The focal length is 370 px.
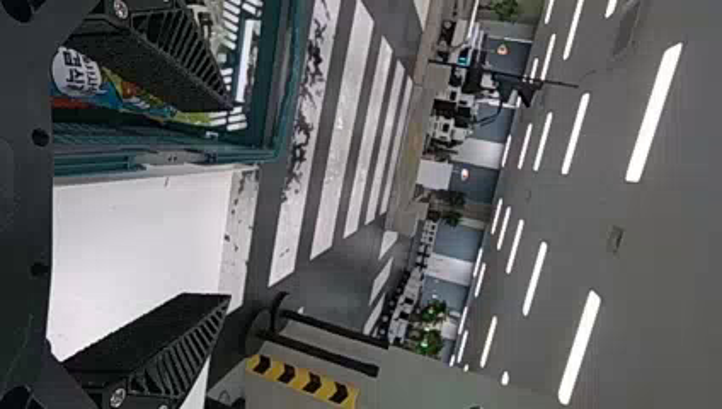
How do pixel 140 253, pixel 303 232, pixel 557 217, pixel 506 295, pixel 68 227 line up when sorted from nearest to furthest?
1. pixel 68 227
2. pixel 140 253
3. pixel 303 232
4. pixel 557 217
5. pixel 506 295

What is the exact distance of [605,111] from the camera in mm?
4713

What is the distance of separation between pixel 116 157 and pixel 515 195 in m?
10.554

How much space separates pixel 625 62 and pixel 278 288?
473.2 centimetres

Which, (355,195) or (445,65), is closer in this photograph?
(355,195)

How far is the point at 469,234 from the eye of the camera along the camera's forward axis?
46.212ft

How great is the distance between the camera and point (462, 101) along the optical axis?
9403 millimetres

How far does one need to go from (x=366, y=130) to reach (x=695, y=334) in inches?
124.44

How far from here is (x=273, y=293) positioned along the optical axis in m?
2.726

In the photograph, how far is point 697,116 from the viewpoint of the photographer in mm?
2760

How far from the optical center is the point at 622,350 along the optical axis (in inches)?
117.76

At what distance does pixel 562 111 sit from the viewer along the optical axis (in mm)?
6846

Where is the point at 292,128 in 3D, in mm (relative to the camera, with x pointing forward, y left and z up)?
(2400, 449, 482)

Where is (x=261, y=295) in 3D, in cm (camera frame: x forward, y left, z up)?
(252.5, 68.3, -63.6)

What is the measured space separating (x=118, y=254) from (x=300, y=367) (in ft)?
7.872

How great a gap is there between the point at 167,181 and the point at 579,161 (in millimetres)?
5872

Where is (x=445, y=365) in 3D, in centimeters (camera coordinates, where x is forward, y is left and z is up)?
(293.9, -67.2, -130.2)

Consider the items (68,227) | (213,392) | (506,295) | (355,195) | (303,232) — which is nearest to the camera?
(68,227)

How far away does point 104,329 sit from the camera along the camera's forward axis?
431 millimetres

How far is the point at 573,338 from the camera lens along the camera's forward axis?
13.186 feet

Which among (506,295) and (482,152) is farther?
(482,152)

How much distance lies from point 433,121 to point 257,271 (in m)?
7.233

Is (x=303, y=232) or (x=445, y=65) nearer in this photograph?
(x=303, y=232)
